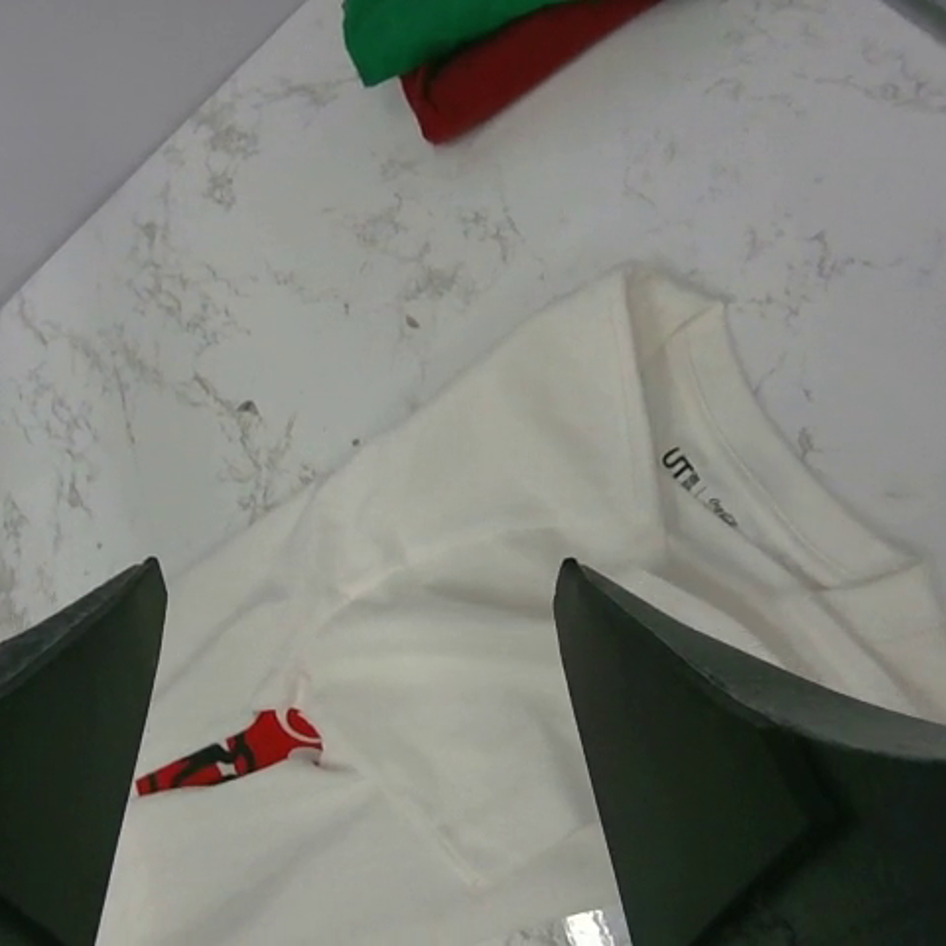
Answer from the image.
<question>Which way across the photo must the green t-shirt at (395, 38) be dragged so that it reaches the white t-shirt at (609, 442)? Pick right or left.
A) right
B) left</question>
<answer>A) right</answer>
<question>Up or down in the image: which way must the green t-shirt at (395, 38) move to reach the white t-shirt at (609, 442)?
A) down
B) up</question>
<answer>A) down</answer>
